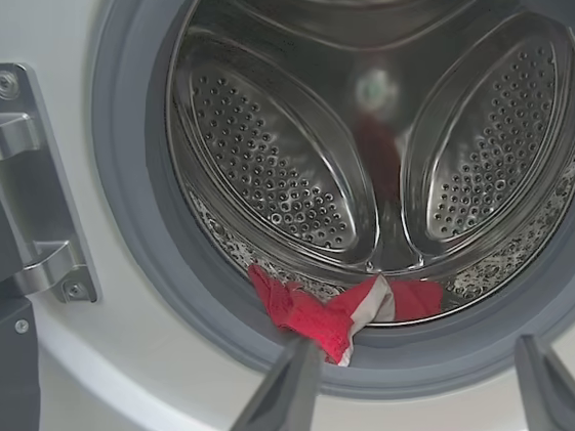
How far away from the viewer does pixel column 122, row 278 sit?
It's 12.7 in away.
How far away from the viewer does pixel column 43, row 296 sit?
It's 12.9 in away.
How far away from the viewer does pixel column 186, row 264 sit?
It's 12.5 in away.
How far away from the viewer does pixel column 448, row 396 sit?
It's 12.1 in away.
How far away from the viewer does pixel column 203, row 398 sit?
It's 13.7 in away.
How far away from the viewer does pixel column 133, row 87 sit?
It's 10.8 in away.
